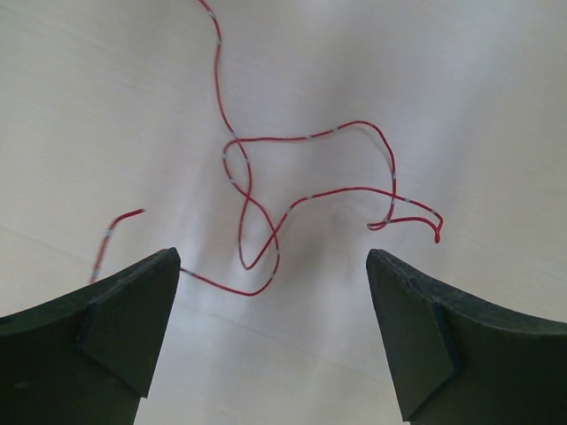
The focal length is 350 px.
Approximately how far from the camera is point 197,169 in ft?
0.624

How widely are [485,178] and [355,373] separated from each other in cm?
13.5

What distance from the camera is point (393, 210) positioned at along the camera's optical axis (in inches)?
7.62

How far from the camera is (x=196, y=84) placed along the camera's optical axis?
18.4 cm

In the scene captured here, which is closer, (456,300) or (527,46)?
(456,300)

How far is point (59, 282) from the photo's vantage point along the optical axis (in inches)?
7.84

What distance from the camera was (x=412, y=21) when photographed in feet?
0.590

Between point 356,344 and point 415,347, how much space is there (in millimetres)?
113

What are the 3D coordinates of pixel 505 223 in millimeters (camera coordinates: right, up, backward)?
(124, -3, -194)

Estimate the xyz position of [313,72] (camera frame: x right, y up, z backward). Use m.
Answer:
(0.014, 0.077, -0.183)

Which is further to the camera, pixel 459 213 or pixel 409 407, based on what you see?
pixel 459 213

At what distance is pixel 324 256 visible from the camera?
19.7 centimetres

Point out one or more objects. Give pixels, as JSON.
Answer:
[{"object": "thin red wire", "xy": [284, 140]}]

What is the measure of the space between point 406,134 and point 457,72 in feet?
0.137

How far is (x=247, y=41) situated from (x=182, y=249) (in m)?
0.118

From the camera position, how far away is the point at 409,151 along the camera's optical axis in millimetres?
189

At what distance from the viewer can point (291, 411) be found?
0.210m

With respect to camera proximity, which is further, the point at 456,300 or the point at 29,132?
the point at 29,132
